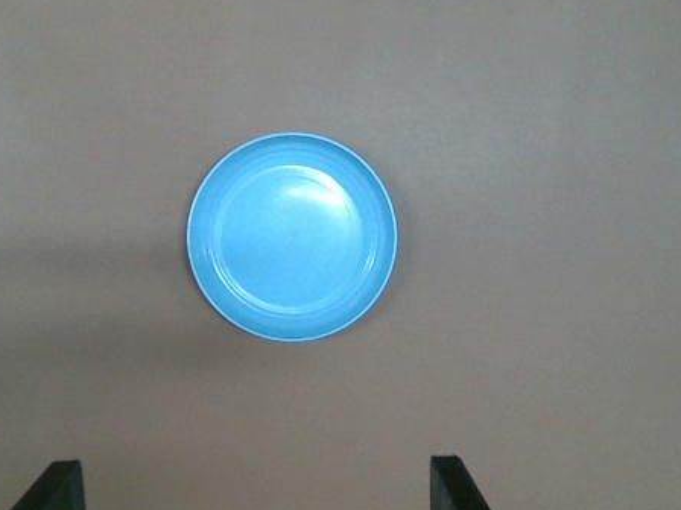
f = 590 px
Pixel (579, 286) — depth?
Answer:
60.1 cm
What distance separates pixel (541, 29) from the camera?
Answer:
57.0 cm
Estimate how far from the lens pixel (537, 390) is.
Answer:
61.2 cm
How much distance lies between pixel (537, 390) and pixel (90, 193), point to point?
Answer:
48.9 cm
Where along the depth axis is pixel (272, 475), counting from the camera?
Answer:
60.5 cm
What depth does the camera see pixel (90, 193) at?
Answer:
55.9 cm
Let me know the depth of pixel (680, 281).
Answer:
60.7 cm
